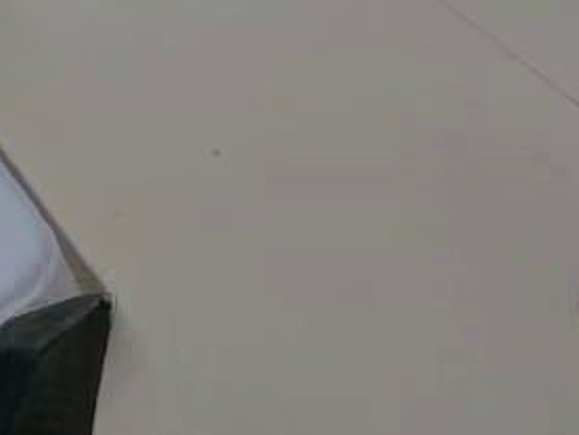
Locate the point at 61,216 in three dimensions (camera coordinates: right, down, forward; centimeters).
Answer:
(-6.9, 0.0, 24.7)

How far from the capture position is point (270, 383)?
20.2 cm

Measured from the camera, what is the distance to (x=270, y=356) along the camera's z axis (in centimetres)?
20.8

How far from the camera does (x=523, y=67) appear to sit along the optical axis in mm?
277

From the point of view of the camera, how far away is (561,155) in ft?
0.819

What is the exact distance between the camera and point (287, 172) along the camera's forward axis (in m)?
0.252

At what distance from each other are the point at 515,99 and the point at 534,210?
1.87 inches

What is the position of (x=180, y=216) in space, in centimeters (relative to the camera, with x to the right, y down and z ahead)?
(-3.2, 0.0, 24.4)

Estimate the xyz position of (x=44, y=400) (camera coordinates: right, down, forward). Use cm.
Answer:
(-2.2, 1.7, 7.4)

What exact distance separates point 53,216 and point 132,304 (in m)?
0.045

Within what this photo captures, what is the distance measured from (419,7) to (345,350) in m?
0.150

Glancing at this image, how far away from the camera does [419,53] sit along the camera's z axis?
0.286 meters

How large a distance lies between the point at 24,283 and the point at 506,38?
0.607 ft

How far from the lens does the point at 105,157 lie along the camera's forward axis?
0.262m

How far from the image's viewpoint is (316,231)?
236 millimetres

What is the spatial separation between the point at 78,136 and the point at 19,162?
20 millimetres

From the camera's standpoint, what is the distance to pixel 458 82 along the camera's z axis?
0.901 feet

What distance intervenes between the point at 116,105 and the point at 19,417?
8.62 inches
